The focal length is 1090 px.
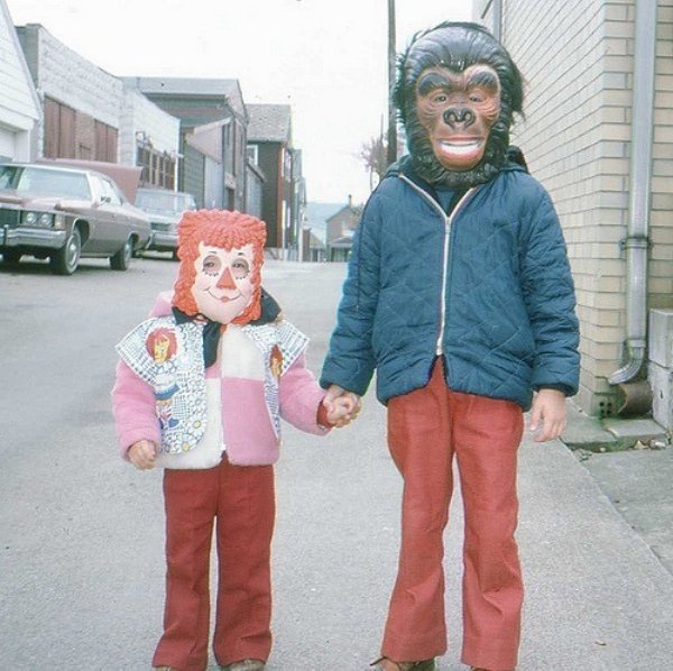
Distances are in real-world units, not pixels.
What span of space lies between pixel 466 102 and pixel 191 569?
5.01ft

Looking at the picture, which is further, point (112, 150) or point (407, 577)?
point (112, 150)

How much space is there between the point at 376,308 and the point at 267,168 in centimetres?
5857

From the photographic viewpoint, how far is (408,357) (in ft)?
10.0

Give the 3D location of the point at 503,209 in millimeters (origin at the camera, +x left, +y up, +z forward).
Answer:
(-463, 351, 3027)

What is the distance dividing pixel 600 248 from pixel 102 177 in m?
11.9

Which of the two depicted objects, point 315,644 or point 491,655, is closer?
point 491,655

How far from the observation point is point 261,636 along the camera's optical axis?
3.21m

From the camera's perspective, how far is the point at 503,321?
9.87 feet

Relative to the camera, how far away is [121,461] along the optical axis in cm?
593

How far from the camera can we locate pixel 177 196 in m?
26.4

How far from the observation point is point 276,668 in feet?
10.9

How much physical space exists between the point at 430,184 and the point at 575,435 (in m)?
3.62

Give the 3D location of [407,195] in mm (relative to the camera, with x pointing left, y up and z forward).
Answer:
(-205, 402, 3137)

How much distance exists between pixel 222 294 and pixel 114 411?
17.5 inches

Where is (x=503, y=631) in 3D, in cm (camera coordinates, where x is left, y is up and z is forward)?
(-46, -81, 298)

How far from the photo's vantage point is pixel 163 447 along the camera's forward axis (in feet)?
9.96

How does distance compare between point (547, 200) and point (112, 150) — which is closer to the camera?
point (547, 200)

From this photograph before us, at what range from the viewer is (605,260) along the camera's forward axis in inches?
266

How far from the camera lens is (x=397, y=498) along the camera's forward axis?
17.2 ft

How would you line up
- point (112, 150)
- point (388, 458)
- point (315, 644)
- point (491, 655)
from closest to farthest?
point (491, 655) < point (315, 644) < point (388, 458) < point (112, 150)

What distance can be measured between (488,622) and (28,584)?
1867 mm

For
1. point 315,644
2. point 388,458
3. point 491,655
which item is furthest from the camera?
point 388,458
